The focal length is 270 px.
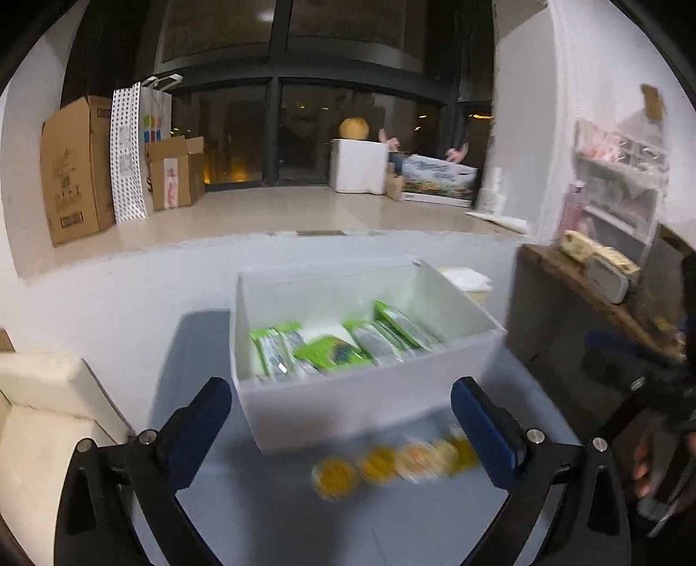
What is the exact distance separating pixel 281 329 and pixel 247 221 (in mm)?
259

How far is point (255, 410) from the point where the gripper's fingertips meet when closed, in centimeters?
11.8

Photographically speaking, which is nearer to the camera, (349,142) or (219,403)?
(219,403)

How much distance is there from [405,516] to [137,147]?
891mm

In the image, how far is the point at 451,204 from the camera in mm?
852

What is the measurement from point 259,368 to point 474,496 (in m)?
0.31

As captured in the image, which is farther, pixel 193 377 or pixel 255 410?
pixel 193 377

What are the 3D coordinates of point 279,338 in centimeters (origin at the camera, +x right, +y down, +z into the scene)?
(-9.3, 5.3, 38.0)

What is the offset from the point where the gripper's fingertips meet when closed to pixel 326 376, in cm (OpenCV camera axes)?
(-1.3, 2.4, 7.4)

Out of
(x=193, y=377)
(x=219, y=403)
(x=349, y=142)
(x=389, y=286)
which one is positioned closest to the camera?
(x=219, y=403)

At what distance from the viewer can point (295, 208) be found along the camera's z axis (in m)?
0.62

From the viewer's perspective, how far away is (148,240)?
422mm

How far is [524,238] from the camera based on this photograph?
2.084 ft

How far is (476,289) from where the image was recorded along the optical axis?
435 millimetres

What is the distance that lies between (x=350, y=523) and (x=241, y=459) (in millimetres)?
133

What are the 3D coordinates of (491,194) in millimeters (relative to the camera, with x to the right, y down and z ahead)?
(488, -352, 734)

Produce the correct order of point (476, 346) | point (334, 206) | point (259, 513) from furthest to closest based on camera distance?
point (334, 206) → point (476, 346) → point (259, 513)

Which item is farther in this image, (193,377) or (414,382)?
(193,377)

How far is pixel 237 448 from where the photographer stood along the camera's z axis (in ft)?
0.82

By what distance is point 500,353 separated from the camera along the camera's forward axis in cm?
41.1

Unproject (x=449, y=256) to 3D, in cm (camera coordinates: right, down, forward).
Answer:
(24.7, -10.5, 58.3)

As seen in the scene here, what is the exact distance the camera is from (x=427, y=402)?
291mm

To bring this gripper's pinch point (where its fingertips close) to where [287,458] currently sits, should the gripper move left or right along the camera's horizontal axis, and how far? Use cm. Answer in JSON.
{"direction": "left", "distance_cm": 6.0}

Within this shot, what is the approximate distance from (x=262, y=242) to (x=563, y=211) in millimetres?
877

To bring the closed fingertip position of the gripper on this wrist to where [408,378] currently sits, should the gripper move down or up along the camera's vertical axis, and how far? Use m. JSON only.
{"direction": "down", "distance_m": 0.038}

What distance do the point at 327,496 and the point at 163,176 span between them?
81.6cm

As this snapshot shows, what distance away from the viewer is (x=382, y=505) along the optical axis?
208 mm
